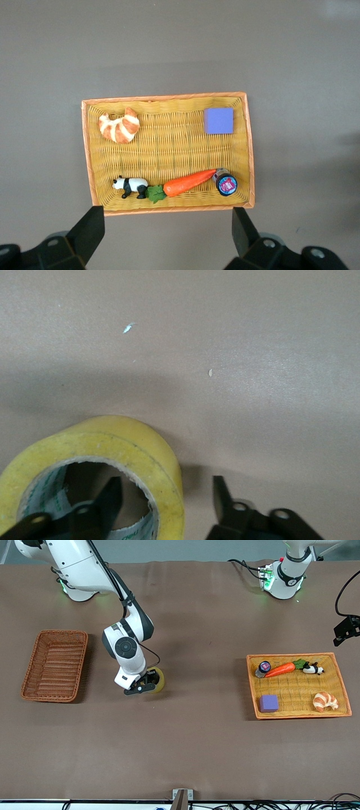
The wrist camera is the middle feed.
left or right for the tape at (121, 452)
left
